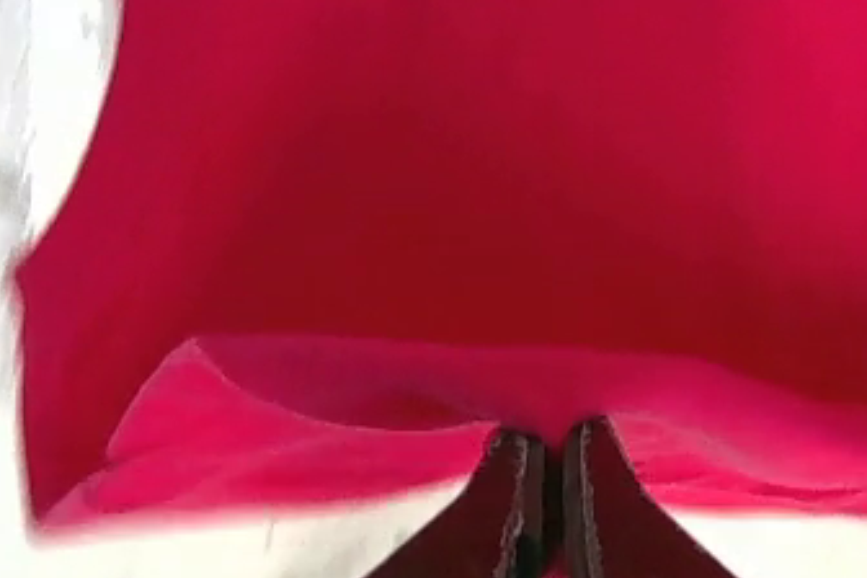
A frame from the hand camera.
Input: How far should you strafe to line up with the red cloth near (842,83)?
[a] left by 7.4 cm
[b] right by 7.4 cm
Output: [b] right by 7.4 cm
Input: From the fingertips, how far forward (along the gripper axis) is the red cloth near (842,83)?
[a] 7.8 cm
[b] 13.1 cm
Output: [b] 13.1 cm
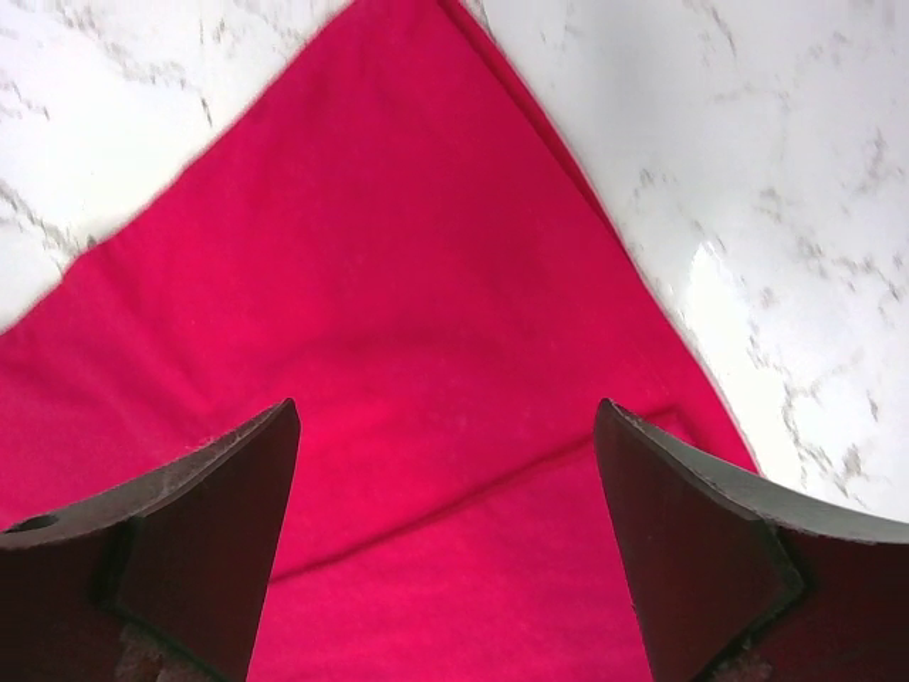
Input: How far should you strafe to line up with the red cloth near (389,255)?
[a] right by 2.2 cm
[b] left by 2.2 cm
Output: [b] left by 2.2 cm
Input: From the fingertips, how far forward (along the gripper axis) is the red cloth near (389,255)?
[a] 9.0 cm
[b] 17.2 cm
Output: [a] 9.0 cm
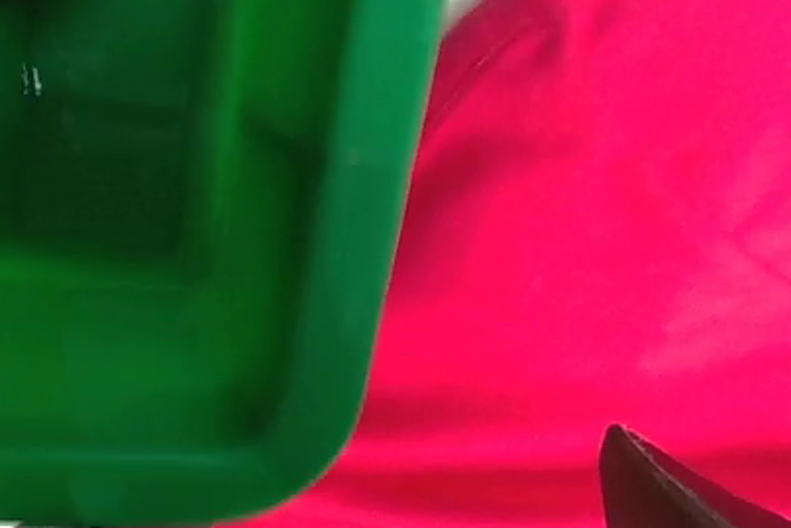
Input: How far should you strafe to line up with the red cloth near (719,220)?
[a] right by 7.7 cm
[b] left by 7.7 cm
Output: [a] right by 7.7 cm
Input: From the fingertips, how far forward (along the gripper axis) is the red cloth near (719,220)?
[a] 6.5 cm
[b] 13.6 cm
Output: [a] 6.5 cm
